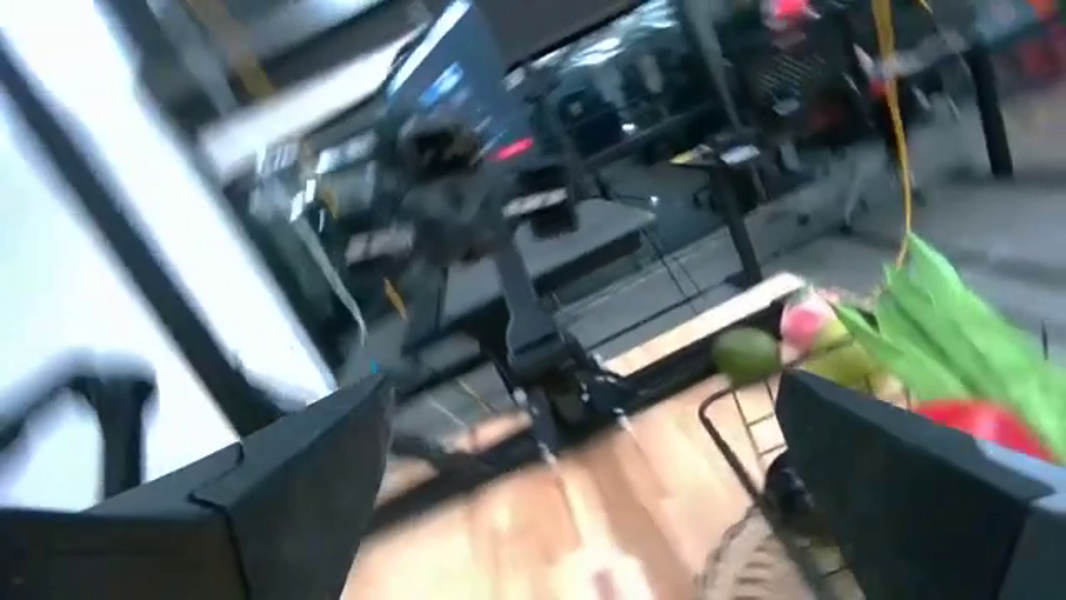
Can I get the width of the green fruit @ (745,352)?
7.2 centimetres
